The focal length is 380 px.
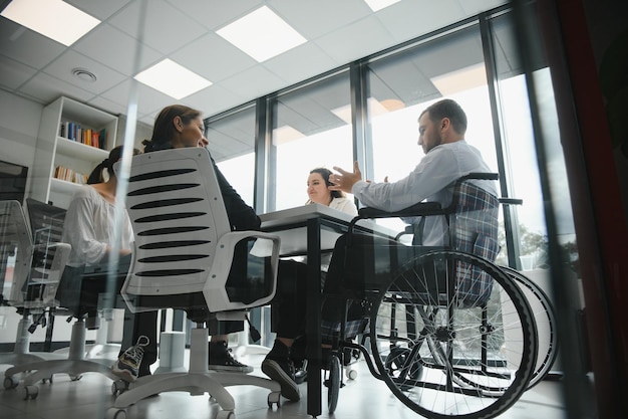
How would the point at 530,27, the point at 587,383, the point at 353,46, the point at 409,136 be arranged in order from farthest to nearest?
the point at 353,46
the point at 409,136
the point at 530,27
the point at 587,383

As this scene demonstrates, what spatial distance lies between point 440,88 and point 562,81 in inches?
27.5

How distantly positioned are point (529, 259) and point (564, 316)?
0.15 metres

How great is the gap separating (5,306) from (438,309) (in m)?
1.30

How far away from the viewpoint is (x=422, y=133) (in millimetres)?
1269

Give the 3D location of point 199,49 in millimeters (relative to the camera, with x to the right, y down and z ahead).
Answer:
(-715, -993, 2389)

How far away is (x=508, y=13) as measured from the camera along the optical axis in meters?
0.68

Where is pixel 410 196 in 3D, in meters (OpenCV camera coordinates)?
(0.31, -0.04, 1.25)

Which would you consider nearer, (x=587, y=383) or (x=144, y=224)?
(x=587, y=383)

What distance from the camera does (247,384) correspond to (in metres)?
1.46

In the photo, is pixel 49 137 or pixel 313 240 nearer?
pixel 49 137

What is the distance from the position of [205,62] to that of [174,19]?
610 millimetres

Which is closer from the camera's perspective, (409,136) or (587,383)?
(587,383)

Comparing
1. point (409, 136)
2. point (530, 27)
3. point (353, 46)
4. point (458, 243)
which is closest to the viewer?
point (530, 27)

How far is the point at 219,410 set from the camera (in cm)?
128

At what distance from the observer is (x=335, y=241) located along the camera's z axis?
4.68ft

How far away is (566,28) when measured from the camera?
72cm

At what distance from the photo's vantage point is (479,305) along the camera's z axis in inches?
41.8

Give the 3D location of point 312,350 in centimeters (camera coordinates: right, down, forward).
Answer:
(-1, 52, 142)

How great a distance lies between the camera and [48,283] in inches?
56.2

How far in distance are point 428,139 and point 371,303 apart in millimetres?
561

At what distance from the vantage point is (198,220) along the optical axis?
1.40 meters

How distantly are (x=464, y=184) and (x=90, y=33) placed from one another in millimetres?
1380
